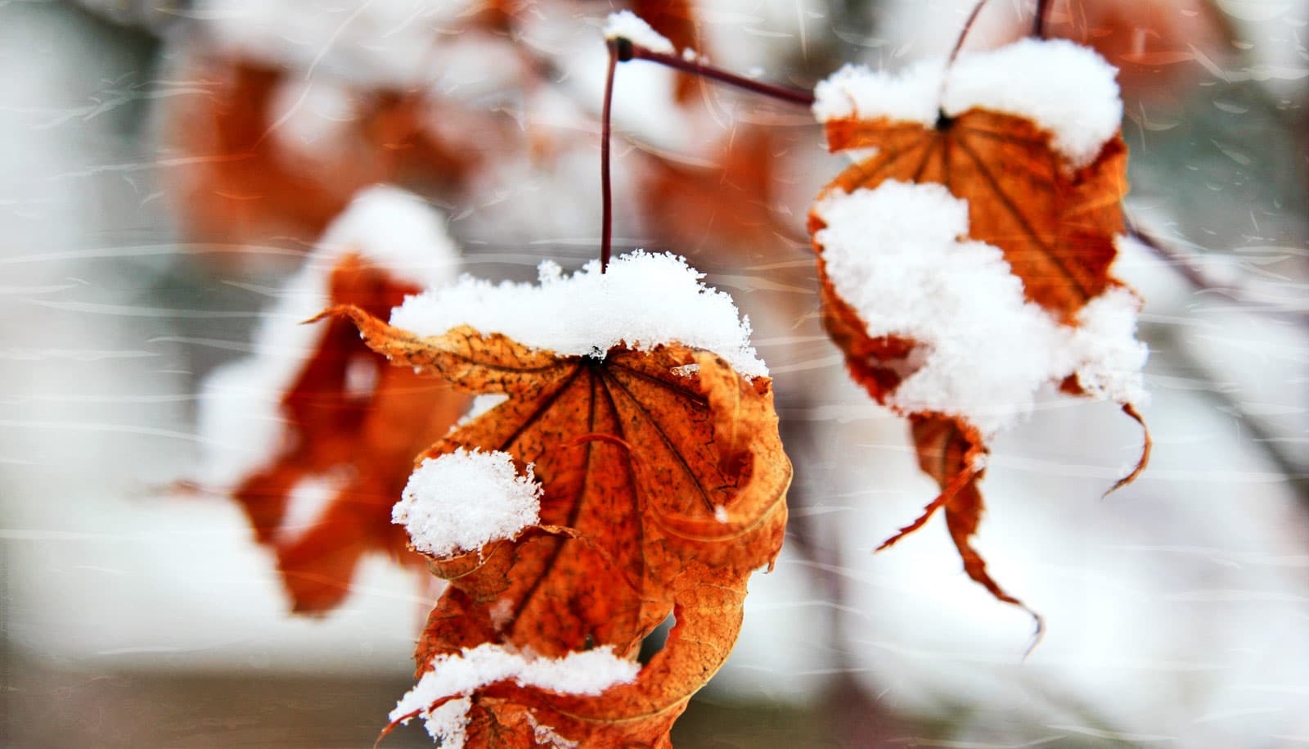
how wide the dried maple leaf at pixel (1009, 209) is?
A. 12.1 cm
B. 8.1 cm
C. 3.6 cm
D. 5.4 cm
C
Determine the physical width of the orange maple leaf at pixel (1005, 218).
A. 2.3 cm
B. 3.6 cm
B
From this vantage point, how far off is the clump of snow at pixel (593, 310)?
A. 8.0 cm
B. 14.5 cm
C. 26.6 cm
A
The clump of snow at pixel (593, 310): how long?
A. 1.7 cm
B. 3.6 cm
B
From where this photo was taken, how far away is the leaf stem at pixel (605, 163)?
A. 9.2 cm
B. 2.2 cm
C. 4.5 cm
A
